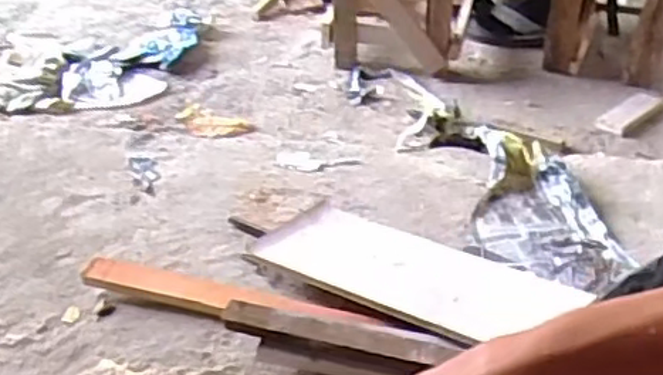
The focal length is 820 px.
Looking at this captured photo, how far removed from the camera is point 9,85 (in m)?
1.498

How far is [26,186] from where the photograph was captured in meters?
1.194

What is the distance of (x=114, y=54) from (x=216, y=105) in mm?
304

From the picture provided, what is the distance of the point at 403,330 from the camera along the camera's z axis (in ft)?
2.885

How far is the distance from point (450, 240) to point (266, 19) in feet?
3.058

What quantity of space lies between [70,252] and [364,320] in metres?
0.419

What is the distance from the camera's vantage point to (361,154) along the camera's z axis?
127.4 cm

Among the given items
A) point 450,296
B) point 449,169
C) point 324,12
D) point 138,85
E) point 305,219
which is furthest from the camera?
point 324,12

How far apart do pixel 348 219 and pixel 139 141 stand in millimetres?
416

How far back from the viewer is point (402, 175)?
120.9 cm

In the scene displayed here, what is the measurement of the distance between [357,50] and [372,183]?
0.501 metres

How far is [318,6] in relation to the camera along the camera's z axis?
6.214 ft

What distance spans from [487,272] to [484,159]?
0.286 metres

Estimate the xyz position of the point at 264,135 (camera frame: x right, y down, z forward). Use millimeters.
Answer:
(-111, -86, 1353)

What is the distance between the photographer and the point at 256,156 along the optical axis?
1257 millimetres

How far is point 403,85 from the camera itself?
5.062ft

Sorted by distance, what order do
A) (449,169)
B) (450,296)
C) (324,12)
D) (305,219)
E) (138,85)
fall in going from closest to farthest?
1. (450,296)
2. (305,219)
3. (449,169)
4. (138,85)
5. (324,12)

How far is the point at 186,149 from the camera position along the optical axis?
1281mm

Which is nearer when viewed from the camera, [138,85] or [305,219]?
[305,219]

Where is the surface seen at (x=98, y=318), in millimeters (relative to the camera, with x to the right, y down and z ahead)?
(-272, 153, 955)

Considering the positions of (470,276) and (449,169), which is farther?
(449,169)

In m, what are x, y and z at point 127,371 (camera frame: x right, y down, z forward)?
(-0.224, 0.201, 0.895)

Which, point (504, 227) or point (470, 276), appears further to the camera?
point (504, 227)
